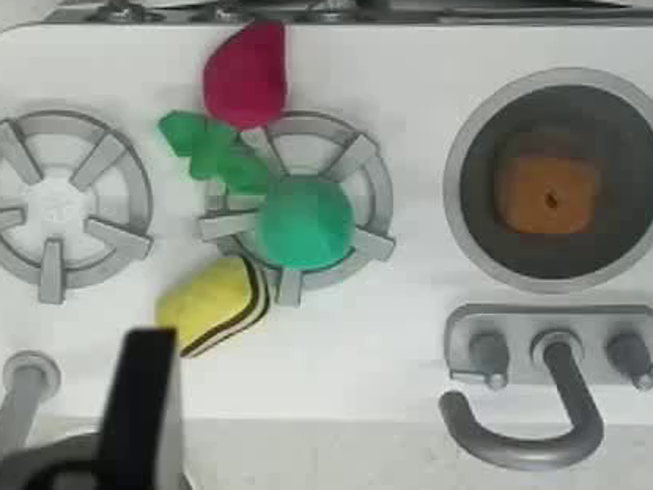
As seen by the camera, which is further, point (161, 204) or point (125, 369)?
point (161, 204)

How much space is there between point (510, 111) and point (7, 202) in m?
0.37

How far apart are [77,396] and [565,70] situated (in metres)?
0.44

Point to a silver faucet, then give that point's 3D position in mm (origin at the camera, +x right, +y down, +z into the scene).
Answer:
(557,352), at (168, 78, 846)

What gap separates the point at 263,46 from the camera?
763 mm

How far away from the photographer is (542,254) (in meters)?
0.84

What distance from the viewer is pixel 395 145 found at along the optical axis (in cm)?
81.7

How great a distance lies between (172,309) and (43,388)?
0.396 feet

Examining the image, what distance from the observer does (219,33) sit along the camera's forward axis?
2.596 ft

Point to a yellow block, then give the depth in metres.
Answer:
[200,304], 0.854 metres

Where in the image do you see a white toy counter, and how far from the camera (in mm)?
(389, 356), 876 mm

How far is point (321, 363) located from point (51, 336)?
20.8 centimetres

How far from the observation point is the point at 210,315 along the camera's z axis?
0.86 m

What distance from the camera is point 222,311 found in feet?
2.80

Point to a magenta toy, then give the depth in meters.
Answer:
(244, 74), 0.759 meters

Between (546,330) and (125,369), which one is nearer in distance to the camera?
(125,369)

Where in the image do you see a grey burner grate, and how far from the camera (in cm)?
(353,159), 80.8 cm

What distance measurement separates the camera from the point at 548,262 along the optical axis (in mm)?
845

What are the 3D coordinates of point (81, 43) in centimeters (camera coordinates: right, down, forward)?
(-17.0, -14.0, 79.7)

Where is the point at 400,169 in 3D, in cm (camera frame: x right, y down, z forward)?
(5.2, -5.4, 82.3)

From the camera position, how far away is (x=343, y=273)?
0.85 meters

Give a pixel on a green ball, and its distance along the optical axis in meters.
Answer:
[304,222], 0.786 meters
